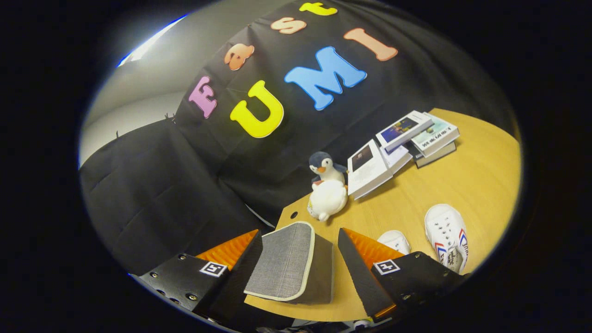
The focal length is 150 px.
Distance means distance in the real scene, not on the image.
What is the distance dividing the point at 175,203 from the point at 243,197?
54.4 cm

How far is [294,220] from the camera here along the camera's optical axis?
74.6 cm

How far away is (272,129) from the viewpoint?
2.696 feet

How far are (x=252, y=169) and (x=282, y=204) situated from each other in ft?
1.184

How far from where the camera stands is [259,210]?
1173 millimetres

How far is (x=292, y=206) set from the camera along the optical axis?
0.918 meters

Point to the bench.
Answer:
(471, 175)

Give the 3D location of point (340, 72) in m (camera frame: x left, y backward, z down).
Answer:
(-0.195, -0.567, -0.559)

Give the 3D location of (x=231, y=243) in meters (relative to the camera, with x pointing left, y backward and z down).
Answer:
(0.059, -0.109, 0.071)

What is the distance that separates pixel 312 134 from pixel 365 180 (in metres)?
0.435

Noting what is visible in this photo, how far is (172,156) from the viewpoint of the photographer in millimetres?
839

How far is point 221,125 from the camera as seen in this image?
35.00 inches

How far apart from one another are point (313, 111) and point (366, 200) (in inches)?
21.37

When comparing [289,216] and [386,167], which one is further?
[289,216]

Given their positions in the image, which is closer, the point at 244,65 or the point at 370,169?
the point at 370,169

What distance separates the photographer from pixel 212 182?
102.9 centimetres

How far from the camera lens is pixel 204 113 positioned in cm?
87.2

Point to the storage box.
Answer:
(289, 261)

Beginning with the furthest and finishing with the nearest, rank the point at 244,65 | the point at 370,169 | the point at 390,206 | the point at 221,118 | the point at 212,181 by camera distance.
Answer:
the point at 212,181 → the point at 221,118 → the point at 244,65 → the point at 370,169 → the point at 390,206
